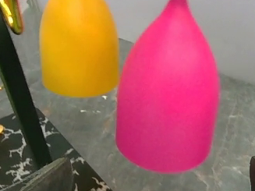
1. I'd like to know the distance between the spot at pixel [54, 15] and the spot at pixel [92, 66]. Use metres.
Best guess: 0.058 m.
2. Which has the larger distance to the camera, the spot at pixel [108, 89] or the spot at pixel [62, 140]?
It's the spot at pixel [62, 140].
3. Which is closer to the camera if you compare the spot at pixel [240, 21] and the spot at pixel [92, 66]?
It looks like the spot at pixel [92, 66] is nearer.
